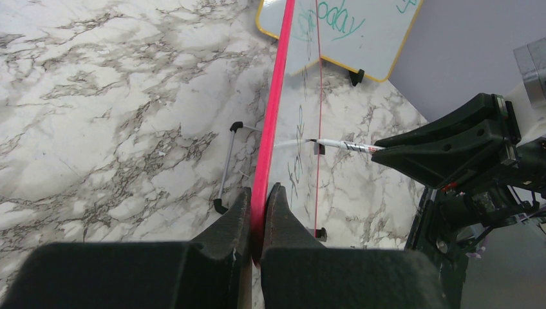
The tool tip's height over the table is 22.9cm.
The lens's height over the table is 35.5cm.
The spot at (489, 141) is 26.3cm above the table.
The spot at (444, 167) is 21.0cm above the table.
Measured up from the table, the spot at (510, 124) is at 27.6cm.
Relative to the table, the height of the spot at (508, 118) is 27.6cm.
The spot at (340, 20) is 8.8cm above the table.
